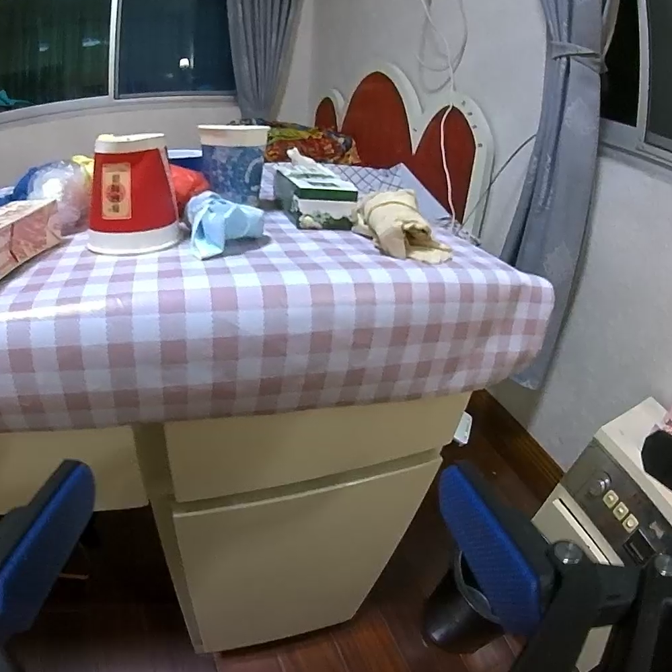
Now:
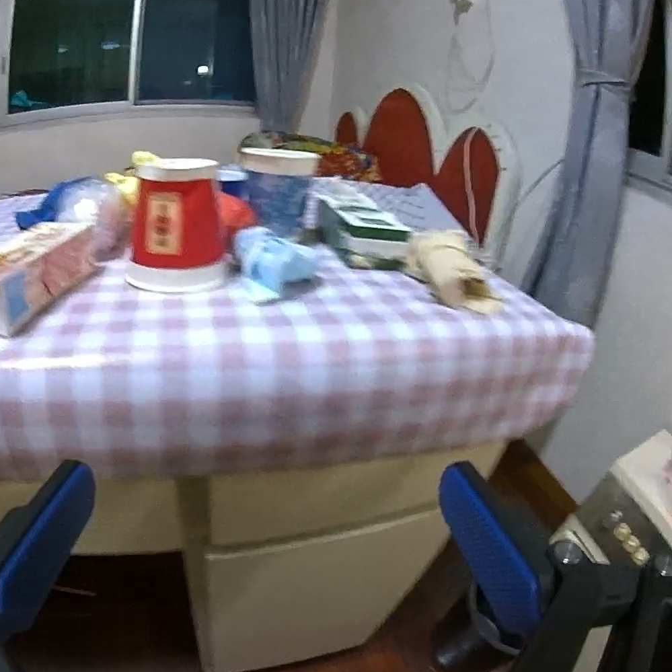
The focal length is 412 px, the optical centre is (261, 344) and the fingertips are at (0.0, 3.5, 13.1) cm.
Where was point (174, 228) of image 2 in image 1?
[125, 195]
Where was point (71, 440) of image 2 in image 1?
[30, 387]
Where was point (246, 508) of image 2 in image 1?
[205, 460]
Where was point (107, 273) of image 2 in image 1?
[72, 244]
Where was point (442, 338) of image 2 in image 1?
[381, 283]
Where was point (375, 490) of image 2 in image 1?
[336, 443]
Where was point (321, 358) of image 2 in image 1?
[258, 303]
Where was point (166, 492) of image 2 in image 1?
[125, 443]
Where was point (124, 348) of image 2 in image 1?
[77, 299]
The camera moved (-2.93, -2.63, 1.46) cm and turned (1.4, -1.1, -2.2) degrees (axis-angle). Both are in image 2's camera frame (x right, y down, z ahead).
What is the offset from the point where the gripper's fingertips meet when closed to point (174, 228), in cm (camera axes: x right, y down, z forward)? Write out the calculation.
Same point in image 1: (125, 195)
Lens distortion: too large to triangulate
Depth ~ 24.9 cm
Right of the camera ~ -5.5 cm
Down from the camera ~ -7.3 cm
From the fingertips = (right, down, depth) - fingertips = (-5.5, -7.3, 24.9) - (0.0, 3.5, 13.1) = (-5.5, -10.8, 11.8) cm
Is that point where the fingertips would close? no
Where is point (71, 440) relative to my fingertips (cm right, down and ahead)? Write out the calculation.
Same point in image 1: (30, 387)
Lens distortion: too large to triangulate
Depth ~ 19.6 cm
Right of the camera ~ -10.0 cm
Down from the camera ~ 5.0 cm
From the fingertips = (right, down, depth) - fingertips = (-10.0, 5.0, 19.6) - (0.0, 3.5, 13.1) = (-10.0, 1.5, 6.5) cm
Is that point where the fingertips would close? no
